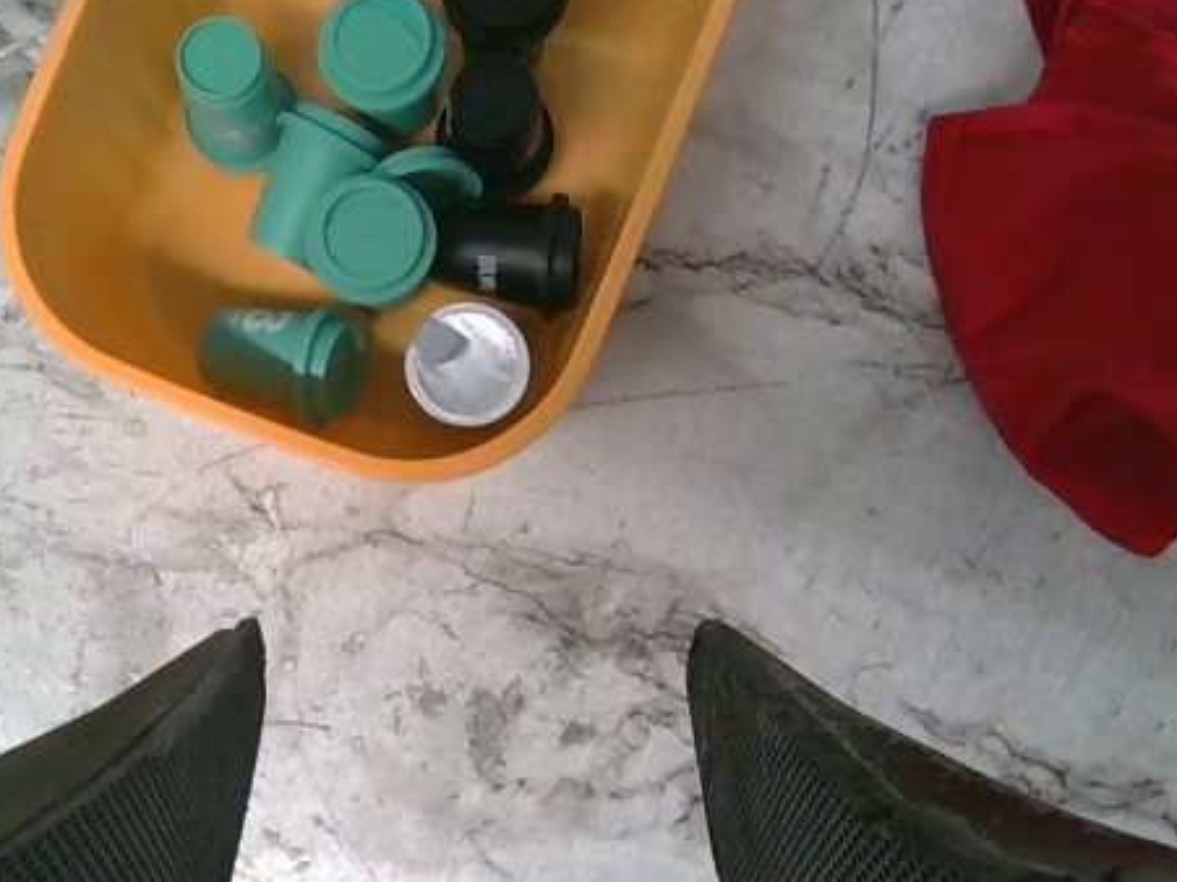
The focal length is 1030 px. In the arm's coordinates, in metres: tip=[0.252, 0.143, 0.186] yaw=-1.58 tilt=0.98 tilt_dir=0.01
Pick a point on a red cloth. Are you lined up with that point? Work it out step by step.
Red cloth: pixel (1120, 220)
Going straight down, the gripper lands at: (494, 647)
Gap right in the image ≈ 0.185 m
Gap up in the image ≈ 0.122 m
Image right, in the arm's axes = (cos(yaw), sin(yaw)) = (cos(-1.58), sin(-1.58)) = (-0.009, -1.000)
Image up, in the arm's axes = (-sin(yaw), cos(yaw)) = (1.000, -0.009)
Move = gap right × image right + gap up × image up = 0.185 × (-0.009, -1.000) + 0.122 × (1.000, -0.009) = (0.120, -0.186) m
New position = tip + move = (0.252, 0.143) + (0.120, -0.186) = (0.372, -0.043) m
Distance to move = √(0.120² + (-0.186)²) = 0.221 m
Lined up (within 0.02 m)? 0.221 ≥ 0.02, so no
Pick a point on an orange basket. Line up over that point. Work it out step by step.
Orange basket: pixel (123, 233)
Going straight down, the gripper lands at: (494, 647)
Gap right in the image ≈ -0.113 m
Gap up in the image ≈ 0.129 m
Image right, in the arm's axes = (cos(yaw), sin(yaw)) = (cos(-1.58), sin(-1.58)) = (-0.009, -1.000)
Image up, in the arm's axes = (-sin(yaw), cos(yaw)) = (1.000, -0.009)
Move = gap right × image right + gap up × image up = -0.113 × (-0.009, -1.000) + 0.129 × (1.000, -0.009) = (0.130, 0.112) m
New position = tip + move = (0.252, 0.143) + (0.130, 0.112) = (0.382, 0.255) m
Distance to move = √(0.130² + 0.112²) = 0.172 m
Lined up to begin with (within 0.02 m)? 0.172 ≥ 0.02, so no
